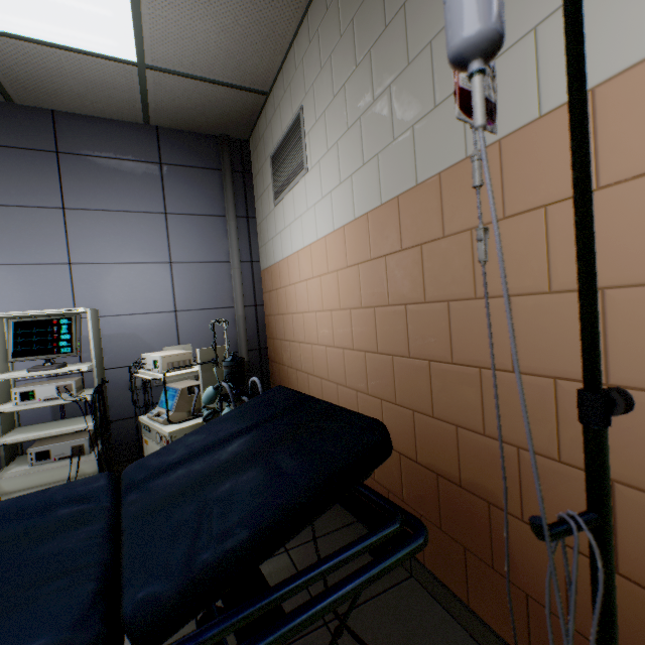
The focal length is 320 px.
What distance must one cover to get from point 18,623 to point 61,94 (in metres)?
3.54

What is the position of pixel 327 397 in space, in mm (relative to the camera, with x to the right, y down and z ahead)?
(33, 549, 2357)

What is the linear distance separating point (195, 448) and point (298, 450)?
0.46 metres

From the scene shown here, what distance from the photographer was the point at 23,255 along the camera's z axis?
8.95 ft

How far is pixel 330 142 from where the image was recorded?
2.00 meters

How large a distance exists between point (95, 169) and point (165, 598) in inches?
138

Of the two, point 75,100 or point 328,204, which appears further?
point 75,100

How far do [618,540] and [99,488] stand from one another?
1.52 meters

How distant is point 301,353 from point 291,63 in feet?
7.24

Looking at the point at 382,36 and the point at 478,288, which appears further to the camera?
the point at 382,36

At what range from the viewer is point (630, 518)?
815 mm

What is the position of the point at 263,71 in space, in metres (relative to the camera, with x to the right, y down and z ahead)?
(-0.47, -2.00, 2.57)

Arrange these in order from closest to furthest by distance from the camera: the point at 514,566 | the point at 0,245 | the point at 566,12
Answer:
1. the point at 566,12
2. the point at 514,566
3. the point at 0,245

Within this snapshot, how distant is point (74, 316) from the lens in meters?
2.37

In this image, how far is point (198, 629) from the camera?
2.16ft

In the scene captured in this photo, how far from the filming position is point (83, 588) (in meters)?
0.65

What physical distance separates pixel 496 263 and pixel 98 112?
3.59 m

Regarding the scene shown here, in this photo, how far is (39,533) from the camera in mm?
855

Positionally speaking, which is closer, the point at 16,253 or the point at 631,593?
the point at 631,593

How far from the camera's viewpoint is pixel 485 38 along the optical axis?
304 mm

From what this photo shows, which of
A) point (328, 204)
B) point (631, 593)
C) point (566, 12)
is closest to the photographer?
point (566, 12)

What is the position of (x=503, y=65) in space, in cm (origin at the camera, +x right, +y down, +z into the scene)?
(56, -80, 100)

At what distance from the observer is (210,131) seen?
10.9 ft
